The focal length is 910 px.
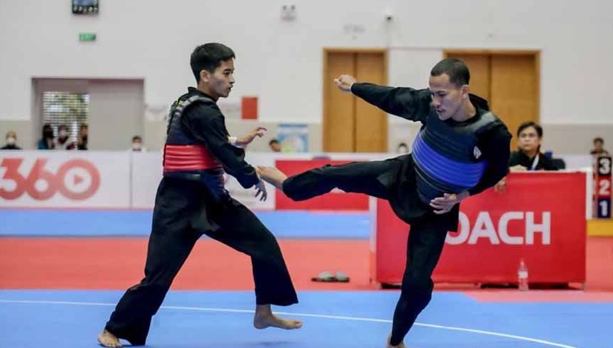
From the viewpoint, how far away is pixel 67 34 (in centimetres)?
2546

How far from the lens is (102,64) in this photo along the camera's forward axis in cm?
2551

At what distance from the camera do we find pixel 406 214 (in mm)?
5793

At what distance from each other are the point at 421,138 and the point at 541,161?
14.0ft

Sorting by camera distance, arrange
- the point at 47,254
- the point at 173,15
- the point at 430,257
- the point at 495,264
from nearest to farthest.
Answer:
the point at 430,257, the point at 495,264, the point at 47,254, the point at 173,15

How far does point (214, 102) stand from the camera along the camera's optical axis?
5.98 meters

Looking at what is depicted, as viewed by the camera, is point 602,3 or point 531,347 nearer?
point 531,347

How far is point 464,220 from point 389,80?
1668cm

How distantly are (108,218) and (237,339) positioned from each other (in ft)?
38.9

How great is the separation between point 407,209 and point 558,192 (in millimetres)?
3909

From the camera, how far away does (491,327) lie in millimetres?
6762

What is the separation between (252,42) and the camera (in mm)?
25403

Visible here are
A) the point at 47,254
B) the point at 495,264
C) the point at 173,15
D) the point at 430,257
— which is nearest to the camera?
the point at 430,257

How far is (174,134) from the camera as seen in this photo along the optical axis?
595 centimetres

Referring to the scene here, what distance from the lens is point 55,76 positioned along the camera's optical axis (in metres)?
25.6

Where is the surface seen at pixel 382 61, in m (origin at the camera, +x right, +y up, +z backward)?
(2.16, 3.20, -25.92)

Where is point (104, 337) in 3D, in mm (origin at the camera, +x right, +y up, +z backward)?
(-1307, -1057, -5907)

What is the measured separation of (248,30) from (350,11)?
2.89 metres

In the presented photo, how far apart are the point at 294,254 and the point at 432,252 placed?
21.6ft

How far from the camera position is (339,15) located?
25.4 meters

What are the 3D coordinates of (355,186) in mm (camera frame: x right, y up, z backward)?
(323, -81, -5933)

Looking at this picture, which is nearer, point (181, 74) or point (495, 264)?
point (495, 264)

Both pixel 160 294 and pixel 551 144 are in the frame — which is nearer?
pixel 160 294
